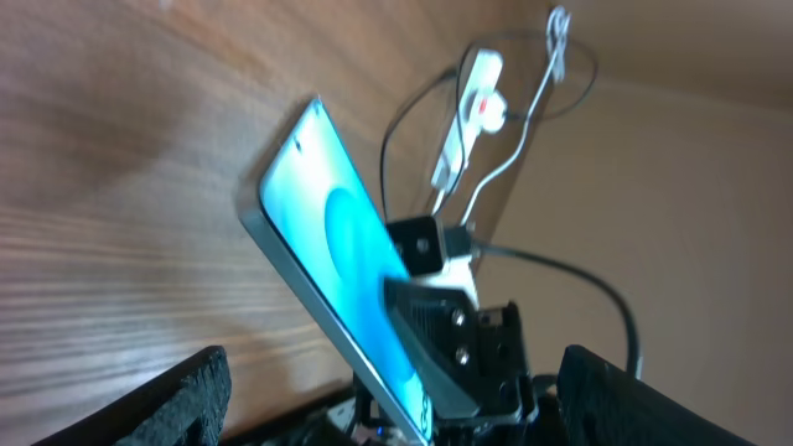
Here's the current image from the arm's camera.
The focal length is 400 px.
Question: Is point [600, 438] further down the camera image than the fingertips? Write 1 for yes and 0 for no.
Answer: 1

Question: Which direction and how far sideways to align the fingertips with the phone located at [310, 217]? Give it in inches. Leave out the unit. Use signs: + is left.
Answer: 1.0

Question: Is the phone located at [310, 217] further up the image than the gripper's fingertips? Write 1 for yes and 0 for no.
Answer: 1

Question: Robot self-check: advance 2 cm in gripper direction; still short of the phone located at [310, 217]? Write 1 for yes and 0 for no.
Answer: 1

